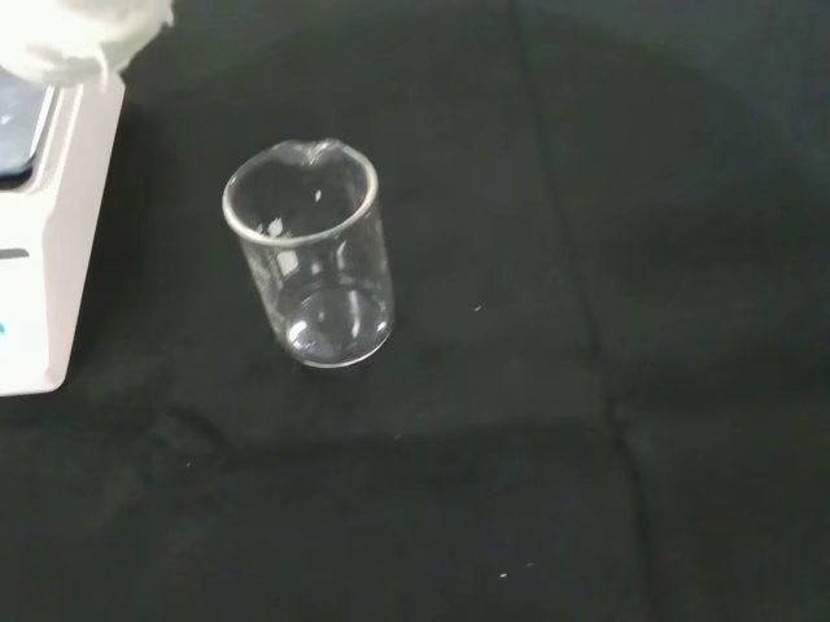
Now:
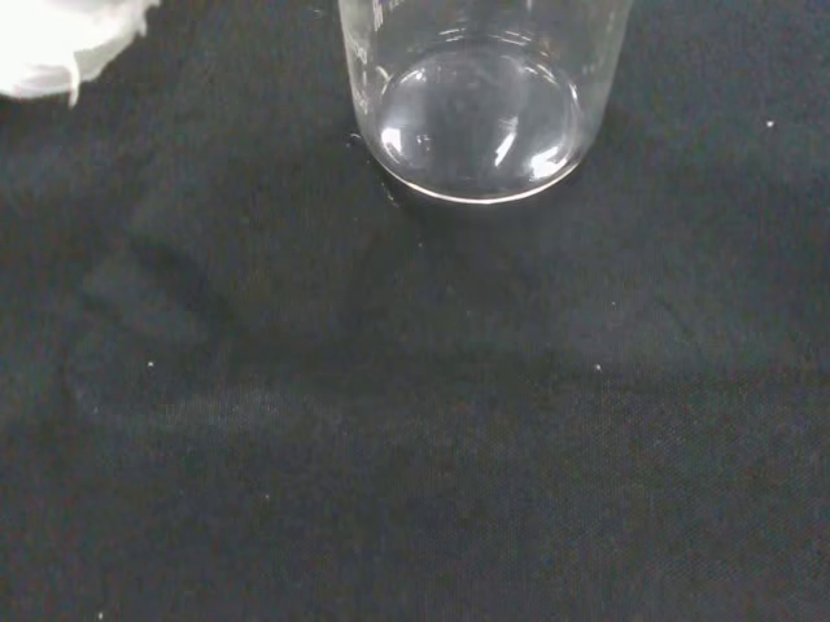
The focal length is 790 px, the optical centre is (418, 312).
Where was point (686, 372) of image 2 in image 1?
[438, 433]
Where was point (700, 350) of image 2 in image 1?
[444, 422]
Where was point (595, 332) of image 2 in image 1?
[396, 420]
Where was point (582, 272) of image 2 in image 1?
[390, 393]
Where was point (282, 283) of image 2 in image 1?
[246, 417]
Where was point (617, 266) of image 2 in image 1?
[406, 387]
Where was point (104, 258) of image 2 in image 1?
[158, 418]
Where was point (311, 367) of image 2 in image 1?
[264, 455]
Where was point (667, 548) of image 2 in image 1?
[429, 511]
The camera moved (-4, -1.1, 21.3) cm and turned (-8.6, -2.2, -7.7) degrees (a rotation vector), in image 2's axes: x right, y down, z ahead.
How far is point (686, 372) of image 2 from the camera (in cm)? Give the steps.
Same point in image 1: (438, 433)
Lens distortion: small
Without the rotation = (438, 433) rotated by (8.6, 2.2, 7.7) degrees = (460, 318)
Shift in x = 460 - 686 = -226 px
Pixels from centre = 460 - 418 = 42 px
Depth = (focal length * move right - pixels from centre * move ahead) / shift = (790 * (-4) - 42 * 21.3) / (-226) = (-3160 - 894.6) / (-226) = -4054.6 / (-226) = 17.9 cm
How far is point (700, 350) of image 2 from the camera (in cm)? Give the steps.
Same point in image 1: (444, 422)
Lens distortion: small
Without the rotation = (444, 422) rotated by (8.6, 2.2, 7.7) degrees = (467, 308)
Shift in x = 467 - 700 = -233 px
Pixels from centre = 467 - 418 = 49 px
Depth = (focal length * move right - pixels from centre * move ahead) / shift = (790 * (-4) - 49 * 21.3) / (-233) = (-3160 - 1043.7) / (-233) = -4203.7 / (-233) = 18.0 cm
